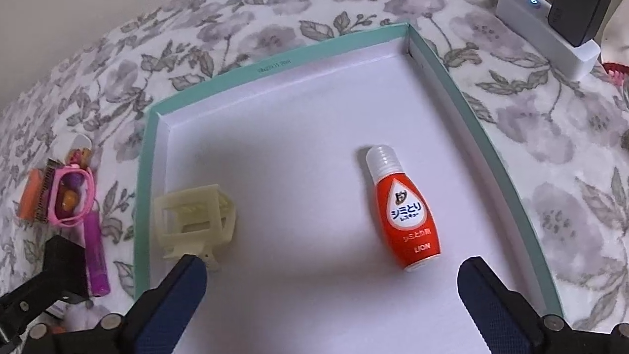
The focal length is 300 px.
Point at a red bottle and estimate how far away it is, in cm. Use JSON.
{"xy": [407, 222], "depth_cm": 15.4}
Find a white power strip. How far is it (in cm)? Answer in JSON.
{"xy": [522, 10], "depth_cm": 22.1}
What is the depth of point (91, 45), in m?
0.415
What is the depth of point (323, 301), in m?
0.160
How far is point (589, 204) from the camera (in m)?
0.154
